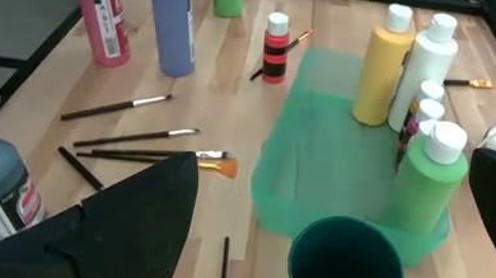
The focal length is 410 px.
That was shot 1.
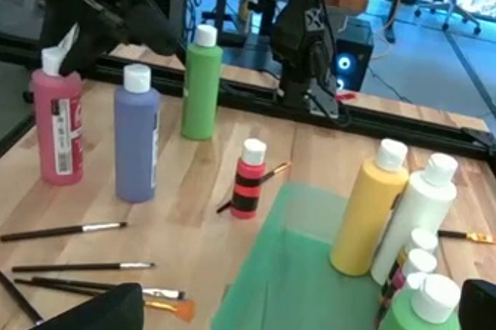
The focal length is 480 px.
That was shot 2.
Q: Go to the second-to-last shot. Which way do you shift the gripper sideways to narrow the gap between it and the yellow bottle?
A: Right.
